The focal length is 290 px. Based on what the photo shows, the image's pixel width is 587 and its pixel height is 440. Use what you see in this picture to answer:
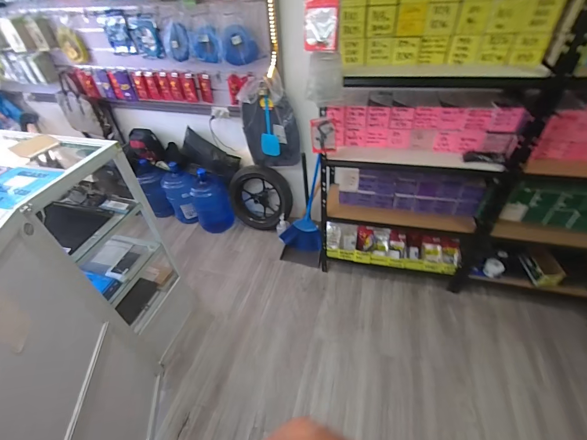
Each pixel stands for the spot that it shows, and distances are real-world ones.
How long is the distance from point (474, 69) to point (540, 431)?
144.9 cm

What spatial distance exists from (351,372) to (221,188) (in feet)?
4.627

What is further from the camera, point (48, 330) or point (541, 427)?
point (541, 427)

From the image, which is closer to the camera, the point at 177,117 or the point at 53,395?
the point at 53,395

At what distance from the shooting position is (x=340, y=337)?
1.552m

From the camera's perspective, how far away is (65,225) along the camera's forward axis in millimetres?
1105

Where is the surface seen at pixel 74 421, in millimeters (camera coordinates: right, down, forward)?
(-635, 584, 849)

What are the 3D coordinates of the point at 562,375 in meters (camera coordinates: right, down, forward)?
(1.243, 0.721, 1.359)

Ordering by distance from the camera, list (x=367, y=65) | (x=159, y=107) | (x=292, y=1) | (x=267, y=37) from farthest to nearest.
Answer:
(x=159, y=107)
(x=267, y=37)
(x=292, y=1)
(x=367, y=65)

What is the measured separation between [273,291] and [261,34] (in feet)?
4.529

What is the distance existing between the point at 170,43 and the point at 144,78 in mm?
373

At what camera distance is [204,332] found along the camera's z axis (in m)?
1.581

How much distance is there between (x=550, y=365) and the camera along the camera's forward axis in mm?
1385

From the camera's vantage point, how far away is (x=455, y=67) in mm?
1050

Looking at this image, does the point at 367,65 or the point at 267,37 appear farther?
the point at 267,37

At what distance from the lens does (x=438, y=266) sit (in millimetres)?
1581

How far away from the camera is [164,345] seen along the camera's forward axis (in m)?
1.477

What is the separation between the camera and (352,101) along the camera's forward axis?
1.246m

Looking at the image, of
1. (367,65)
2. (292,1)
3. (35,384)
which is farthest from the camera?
(292,1)

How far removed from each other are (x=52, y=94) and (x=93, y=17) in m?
0.699

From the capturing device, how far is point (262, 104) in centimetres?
160.9

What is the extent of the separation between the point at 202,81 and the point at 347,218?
1156mm

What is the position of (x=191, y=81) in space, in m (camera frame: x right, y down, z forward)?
(-0.591, -0.802, 1.700)
